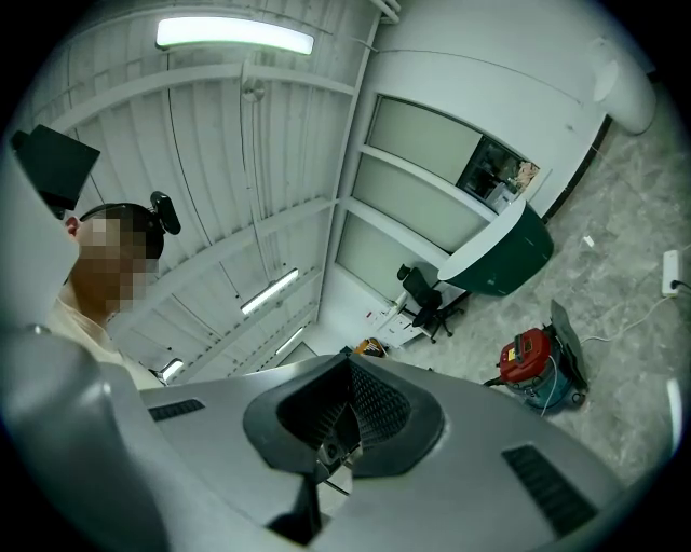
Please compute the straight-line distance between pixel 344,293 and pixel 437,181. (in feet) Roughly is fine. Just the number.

11

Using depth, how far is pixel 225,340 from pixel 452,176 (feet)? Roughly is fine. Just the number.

15

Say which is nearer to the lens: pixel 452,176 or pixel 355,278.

pixel 452,176

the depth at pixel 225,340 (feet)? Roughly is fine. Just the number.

8

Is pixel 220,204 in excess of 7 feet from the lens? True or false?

False.

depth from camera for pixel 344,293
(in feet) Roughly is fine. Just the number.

14

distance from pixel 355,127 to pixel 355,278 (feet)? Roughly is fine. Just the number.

10

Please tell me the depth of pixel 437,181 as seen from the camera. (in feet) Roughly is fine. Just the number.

6

